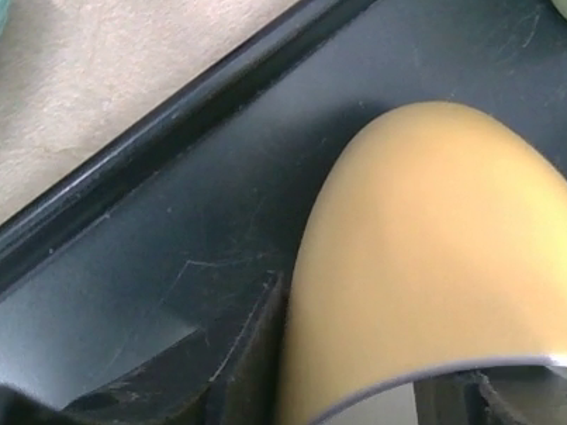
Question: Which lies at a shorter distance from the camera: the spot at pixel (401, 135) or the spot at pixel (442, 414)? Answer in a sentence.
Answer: Comparing the spot at pixel (401, 135) and the spot at pixel (442, 414), the smaller distance from the camera belongs to the spot at pixel (442, 414).

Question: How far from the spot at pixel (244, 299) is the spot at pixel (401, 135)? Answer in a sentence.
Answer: From the spot at pixel (401, 135) to the spot at pixel (244, 299) it is 0.054 m.

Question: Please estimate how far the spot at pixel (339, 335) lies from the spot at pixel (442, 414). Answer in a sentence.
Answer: From the spot at pixel (339, 335) to the spot at pixel (442, 414) it is 0.021 m.

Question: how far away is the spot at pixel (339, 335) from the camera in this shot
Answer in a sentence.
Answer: The estimated depth of the spot at pixel (339, 335) from the camera is 0.103 m.

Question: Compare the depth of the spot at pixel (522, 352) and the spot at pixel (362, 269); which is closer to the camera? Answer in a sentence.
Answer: Of the spot at pixel (522, 352) and the spot at pixel (362, 269), the one in front from the camera's view is the spot at pixel (522, 352).

